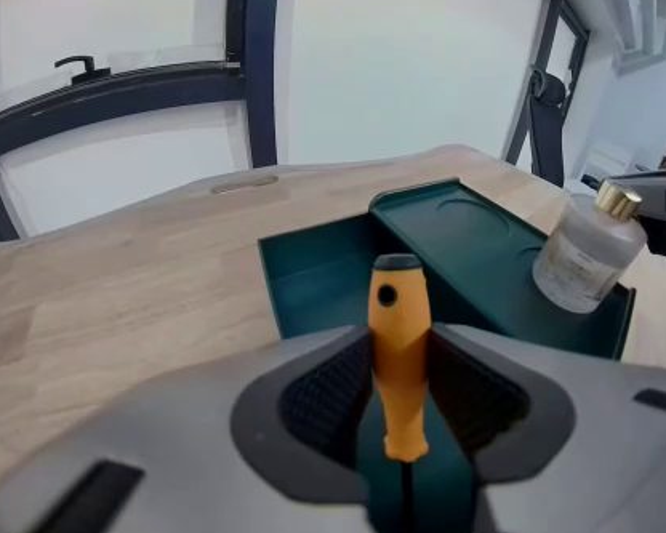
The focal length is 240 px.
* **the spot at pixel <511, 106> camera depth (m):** 1.039
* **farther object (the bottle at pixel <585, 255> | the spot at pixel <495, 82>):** spot at pixel <495, 82>
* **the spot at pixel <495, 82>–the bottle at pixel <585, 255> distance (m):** 1.439
